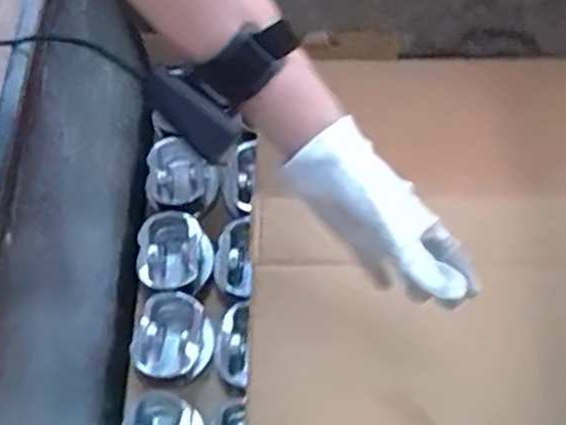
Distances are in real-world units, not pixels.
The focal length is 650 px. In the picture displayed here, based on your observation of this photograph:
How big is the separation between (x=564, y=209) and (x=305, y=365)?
0.349 meters

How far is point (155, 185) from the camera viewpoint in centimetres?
81.6

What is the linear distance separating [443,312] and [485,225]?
4.51 inches

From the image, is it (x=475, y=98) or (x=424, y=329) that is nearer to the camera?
(x=424, y=329)

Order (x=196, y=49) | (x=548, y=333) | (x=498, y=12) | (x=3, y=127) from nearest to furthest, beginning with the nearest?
1. (x=196, y=49)
2. (x=3, y=127)
3. (x=548, y=333)
4. (x=498, y=12)

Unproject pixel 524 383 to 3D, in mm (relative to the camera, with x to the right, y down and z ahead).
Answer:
(253, 179, 680)

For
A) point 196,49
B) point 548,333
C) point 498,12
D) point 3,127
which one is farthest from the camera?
point 498,12

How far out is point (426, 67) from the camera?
828 mm

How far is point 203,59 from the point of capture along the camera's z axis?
0.421m

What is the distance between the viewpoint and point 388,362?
0.713 metres

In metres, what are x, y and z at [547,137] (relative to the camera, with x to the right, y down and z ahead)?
(0.320, -0.090, 0.785)

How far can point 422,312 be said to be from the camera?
72.7cm

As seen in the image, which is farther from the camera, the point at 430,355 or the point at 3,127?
the point at 430,355

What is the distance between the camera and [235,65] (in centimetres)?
42.0

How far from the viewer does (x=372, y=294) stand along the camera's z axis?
735 mm

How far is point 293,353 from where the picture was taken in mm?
734

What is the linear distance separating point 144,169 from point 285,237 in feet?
0.714

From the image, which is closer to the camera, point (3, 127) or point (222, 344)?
point (3, 127)

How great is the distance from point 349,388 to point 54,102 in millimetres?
422

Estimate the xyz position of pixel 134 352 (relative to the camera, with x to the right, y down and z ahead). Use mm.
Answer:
(-166, 156, 731)

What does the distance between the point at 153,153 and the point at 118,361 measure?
25.8 centimetres

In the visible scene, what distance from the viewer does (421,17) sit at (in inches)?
30.10
